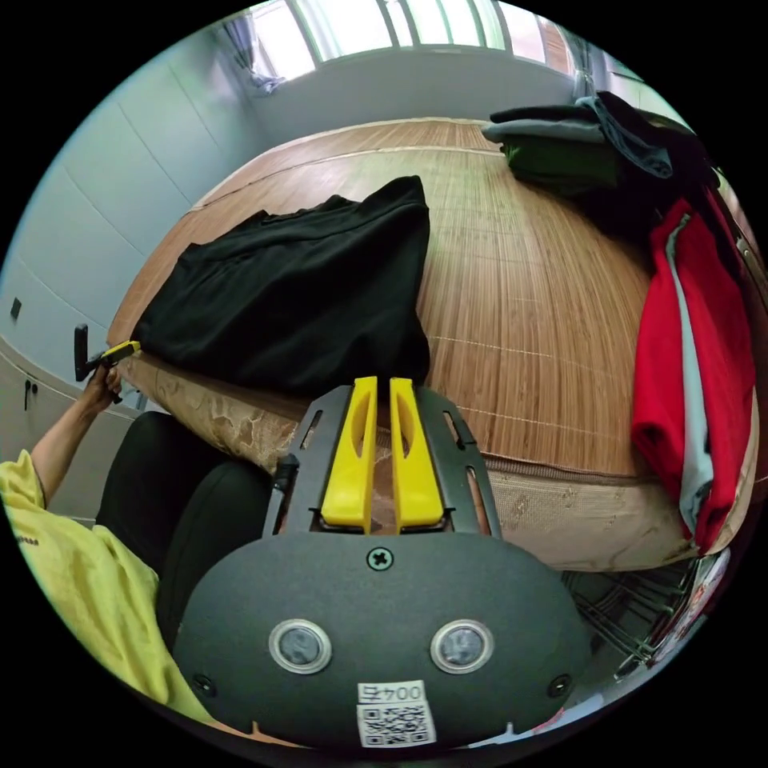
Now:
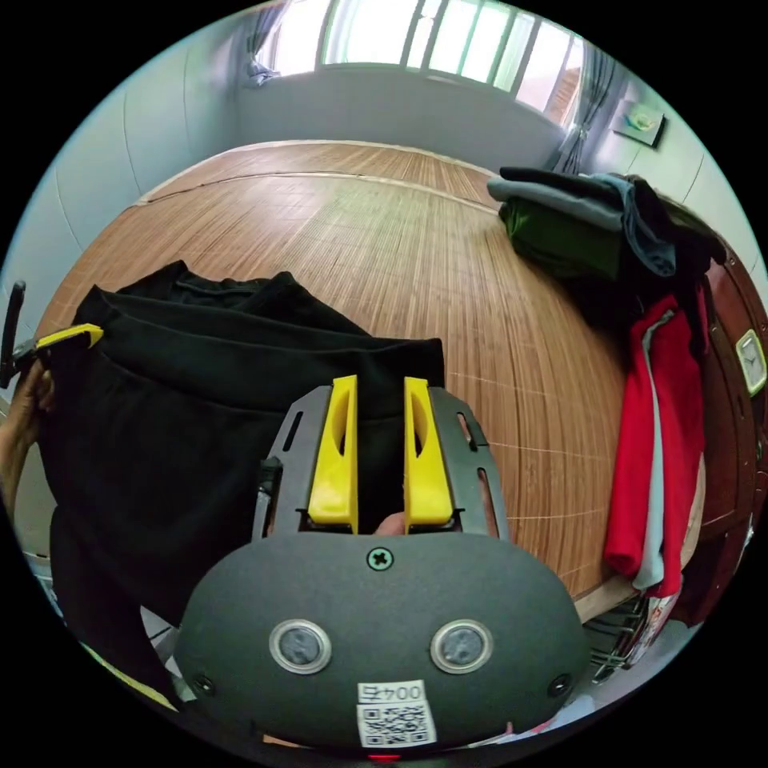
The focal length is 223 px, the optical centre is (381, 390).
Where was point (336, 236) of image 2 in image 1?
[358, 194]
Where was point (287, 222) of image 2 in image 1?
[323, 192]
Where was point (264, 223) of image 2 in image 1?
[307, 197]
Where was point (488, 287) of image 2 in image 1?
[481, 204]
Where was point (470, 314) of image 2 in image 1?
[459, 221]
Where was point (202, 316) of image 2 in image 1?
[268, 251]
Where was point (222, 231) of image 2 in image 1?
[275, 209]
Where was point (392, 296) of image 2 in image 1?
hidden
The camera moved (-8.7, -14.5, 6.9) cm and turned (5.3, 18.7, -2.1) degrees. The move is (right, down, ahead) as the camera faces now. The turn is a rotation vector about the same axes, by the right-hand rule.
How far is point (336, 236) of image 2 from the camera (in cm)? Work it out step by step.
Match in image 1: (358, 194)
Lens distortion: too large to triangulate
Depth by eye ≈ 32.0 cm
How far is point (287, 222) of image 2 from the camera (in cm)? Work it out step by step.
Match in image 1: (323, 192)
Lens distortion: too large to triangulate
Depth by eye ≈ 32.5 cm
